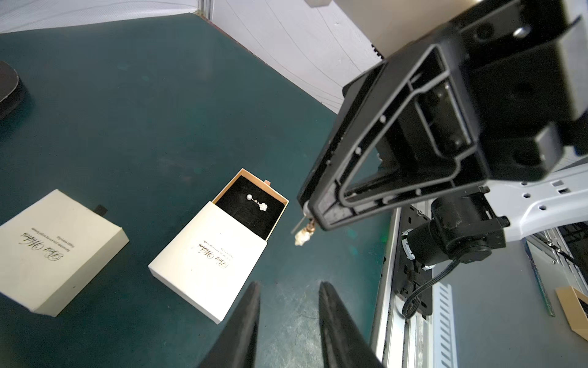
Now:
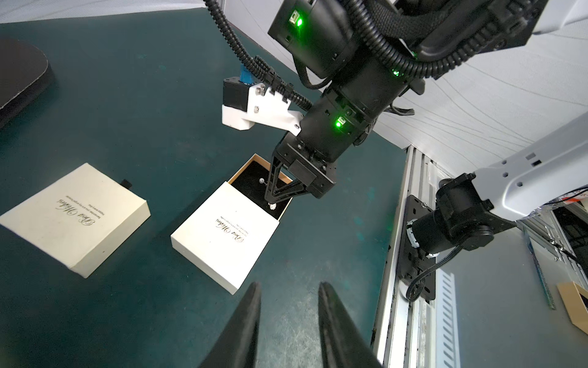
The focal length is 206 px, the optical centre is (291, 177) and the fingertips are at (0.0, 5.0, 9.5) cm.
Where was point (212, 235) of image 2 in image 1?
[194, 262]
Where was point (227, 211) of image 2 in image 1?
[210, 234]
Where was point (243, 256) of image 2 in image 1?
[227, 283]
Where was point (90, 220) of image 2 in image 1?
[58, 254]
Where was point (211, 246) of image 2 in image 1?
[193, 274]
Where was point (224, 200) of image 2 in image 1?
[208, 222]
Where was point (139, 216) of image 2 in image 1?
[114, 244]
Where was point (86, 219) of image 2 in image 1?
[53, 254]
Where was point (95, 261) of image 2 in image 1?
[65, 298]
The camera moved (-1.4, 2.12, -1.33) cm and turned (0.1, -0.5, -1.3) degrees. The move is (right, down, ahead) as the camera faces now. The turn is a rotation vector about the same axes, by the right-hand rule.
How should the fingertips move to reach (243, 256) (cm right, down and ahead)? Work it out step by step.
In image 1: (227, 283)
Lens distortion: small
Corrected for the turn = (227, 283) rotated by (-0.1, 0.5, 1.3) degrees = (227, 282)
Disparity in y = 282 - 256 = 26 px
Pixels from centre = 282 - 177 = 105 px
Depth = (focal length × move down - pixels from centre × move ahead) / disparity = (206 × 2.12 - 105 × (-1.33)) / 26 = (436.72 - (-139.65)) / 26 = 576.37 / 26 = 22.2 cm
Right of the camera ≈ -5.2 cm
Down from the camera ≈ 7.9 cm
From the fingertips = (right, down, depth) - fingertips = (-5.2, 7.9, 22.2) - (0.0, 5.0, 9.5) = (-5.2, 2.9, 12.7) cm
Is that point where the fingertips would close? no
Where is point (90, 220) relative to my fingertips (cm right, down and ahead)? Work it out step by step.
In image 1: (58, 254)
Lens distortion: small
Corrected for the turn = (58, 254) rotated by (-0.1, 0.5, 1.3) degrees = (60, 248)
Disparity in x = 60 - 90 = -30 px
Pixels from centre = 60 - 291 = -231 px
Depth = (focal length × move right - pixels from centre × move ahead) / disparity = (206 × (-1.4) - (-231) × (-1.33)) / (-30) = (-288.4 - 307.23) / (-30) = -595.63 / (-30) = 19.9 cm
Right of the camera ≈ -19.5 cm
Down from the camera ≈ 3.9 cm
From the fingertips = (right, down, depth) - fingertips = (-19.5, 3.9, 19.9) - (0.0, 5.0, 9.5) = (-19.5, -1.1, 10.4) cm
Is that point where the fingertips would close? no
